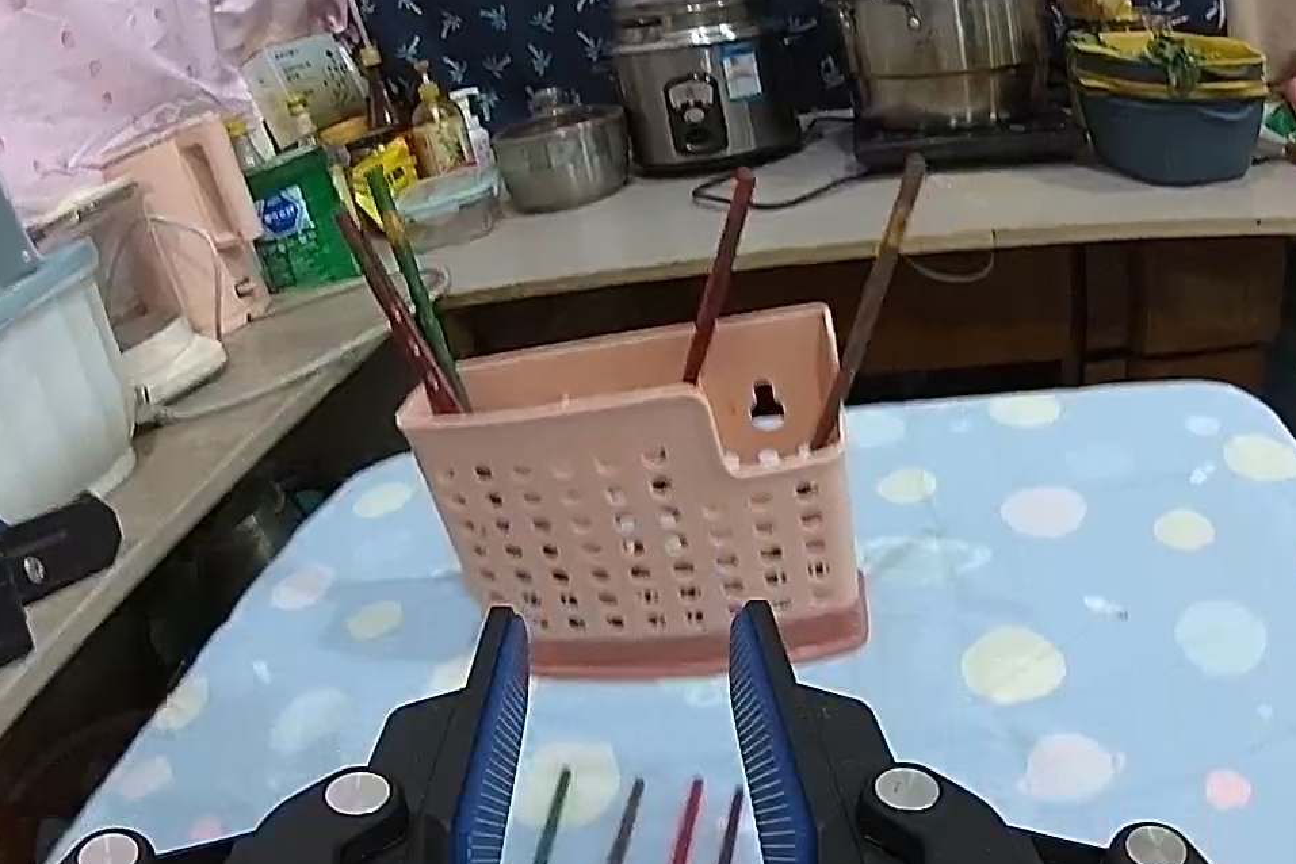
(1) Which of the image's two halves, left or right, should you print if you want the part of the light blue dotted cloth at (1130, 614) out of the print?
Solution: Left.
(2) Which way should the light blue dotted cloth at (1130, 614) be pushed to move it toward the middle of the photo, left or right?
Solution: Left.
